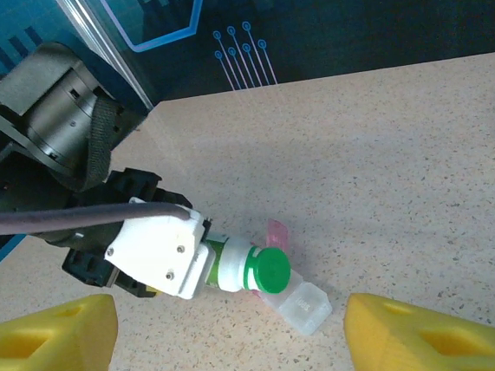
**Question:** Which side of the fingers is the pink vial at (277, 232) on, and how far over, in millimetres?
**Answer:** 57 millimetres to the right to line up with the pink vial at (277, 232).

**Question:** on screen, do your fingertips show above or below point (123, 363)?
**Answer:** The fingertips appear above point (123, 363) in the picture.

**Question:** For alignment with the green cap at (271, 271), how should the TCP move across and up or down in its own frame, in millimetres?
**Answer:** In gripper coordinates, pointing the fingers straight at the green cap at (271, 271) calls for a shift of 36 millimetres to the right and 113 millimetres down.

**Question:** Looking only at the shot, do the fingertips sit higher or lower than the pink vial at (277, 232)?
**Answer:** The fingertips are lower in the shot.

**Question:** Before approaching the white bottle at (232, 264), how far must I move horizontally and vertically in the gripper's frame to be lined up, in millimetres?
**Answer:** The in-plane displacement from the gripper axis to the white bottle at (232, 264) amounts to 4 millimetres to the right and 108 millimetres down.

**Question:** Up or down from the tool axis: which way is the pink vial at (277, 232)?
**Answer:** In the gripper frame, the vertical direction toward the pink vial at (277, 232) is down.

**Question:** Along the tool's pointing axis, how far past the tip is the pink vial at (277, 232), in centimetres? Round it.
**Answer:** 25 centimetres ahead.

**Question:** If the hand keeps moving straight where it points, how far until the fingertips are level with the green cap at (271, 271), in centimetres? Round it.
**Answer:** 15 centimetres along the approach axis.

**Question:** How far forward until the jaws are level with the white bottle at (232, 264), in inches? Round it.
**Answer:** Still 6 inches.

